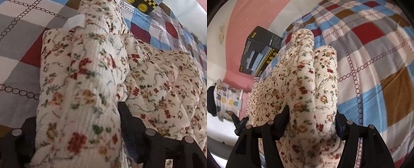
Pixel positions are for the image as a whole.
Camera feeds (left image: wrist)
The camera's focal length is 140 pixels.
### Checking: how far is point (47, 63) from the cream floral knit garment at (81, 75) (millimeters)? Roughly is fine.
Best guess: 37 mm.

### I want to know how far the cream floral knit garment at (81, 75) is from the camera. (Unit: millimeters) Roughly is fine.
It's about 89 mm away.

### Report the depth value at point (69, 41). (Unit: millimeters) Roughly is fine.
116 mm.

### From this vantage point, how far off is point (16, 26) (millimeters)? Roughly is fine.
Point (16, 26) sits about 154 mm away.

### Distance from camera to point (112, 45): does it exceed 60 mm?
yes

### depth of point (92, 28)
(Unit: millimeters) Roughly is fine.
Maybe 110 mm.

### Tell me how far into the scene point (76, 105) sits, measured from the camera. (Unit: millimeters) Roughly is fine.
The depth is 80 mm.

### Please compare point (47, 63) and point (135, 8) and say which is nearer to the camera.
I'd say point (47, 63).

